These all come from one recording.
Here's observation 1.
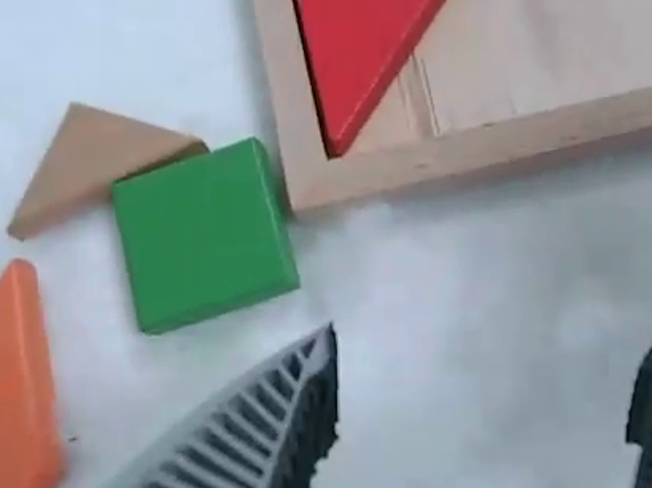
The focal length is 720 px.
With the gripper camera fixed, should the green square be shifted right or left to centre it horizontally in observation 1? right
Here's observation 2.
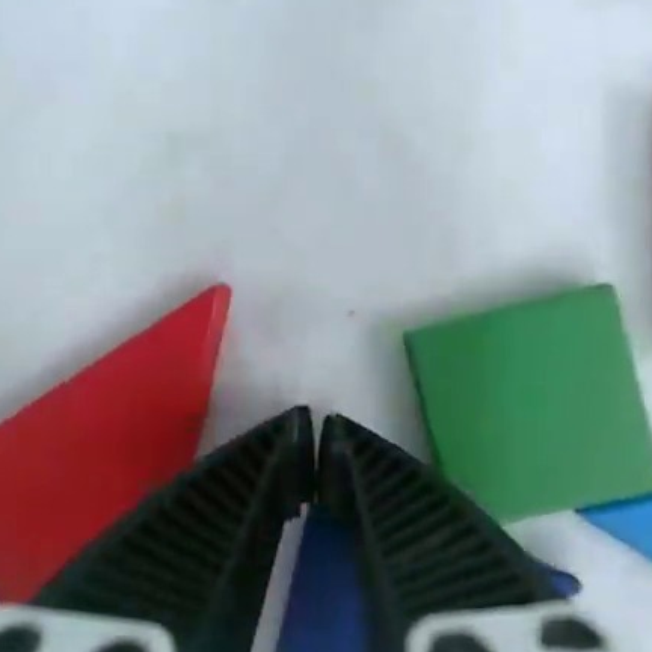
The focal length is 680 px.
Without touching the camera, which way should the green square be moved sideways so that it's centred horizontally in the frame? left
